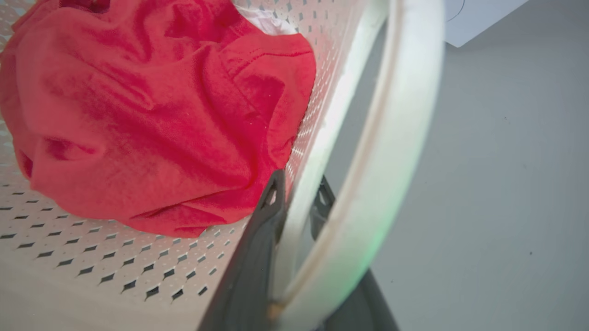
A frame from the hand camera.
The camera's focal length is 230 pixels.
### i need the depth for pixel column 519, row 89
Close to 417 mm.

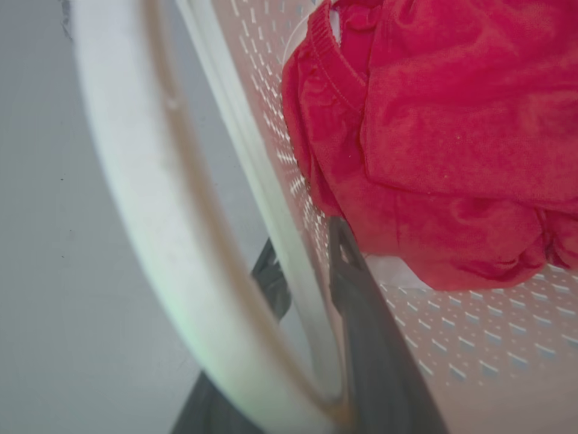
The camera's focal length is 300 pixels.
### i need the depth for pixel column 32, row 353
Close to 251 mm.

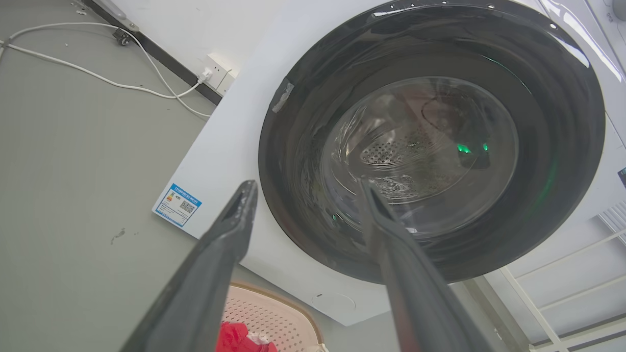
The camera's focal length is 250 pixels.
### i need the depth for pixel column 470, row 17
Close to 286 mm.

